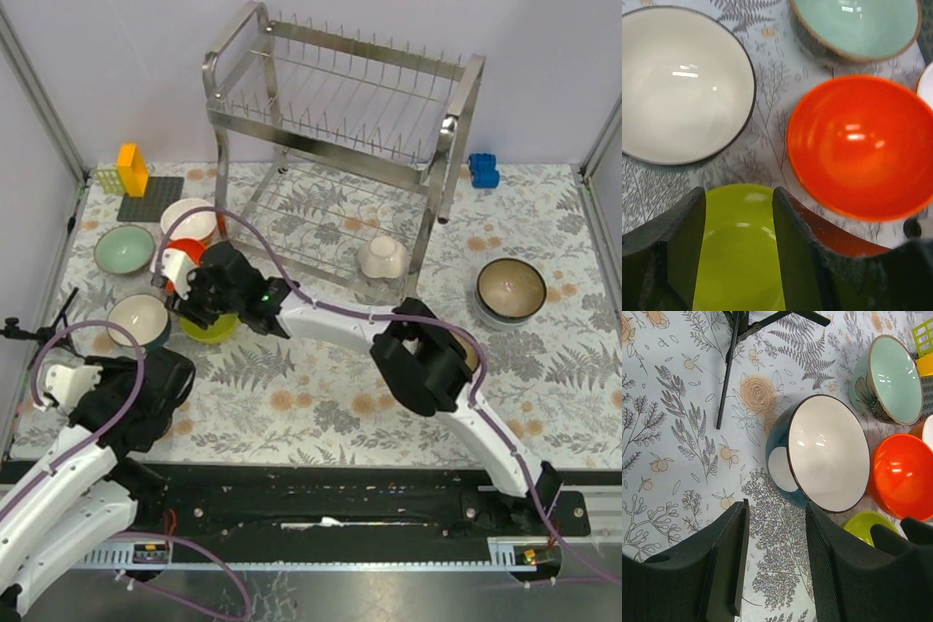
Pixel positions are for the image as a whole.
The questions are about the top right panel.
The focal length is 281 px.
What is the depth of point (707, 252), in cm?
21.3
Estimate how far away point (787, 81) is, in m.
0.269
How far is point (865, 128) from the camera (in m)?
0.230
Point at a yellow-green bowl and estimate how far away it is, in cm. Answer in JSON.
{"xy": [738, 252], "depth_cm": 21.7}
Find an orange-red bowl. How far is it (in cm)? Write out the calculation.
Position in the image: (867, 146)
Edges: (863, 220), (873, 76)
Apparent size = √((873 - 863)² + (220 - 76)²) = 144 px
True size ≈ 10.7 cm
Depth = focal length · true size / apparent size = 281 · 10.7 / 144 = 20.9 cm
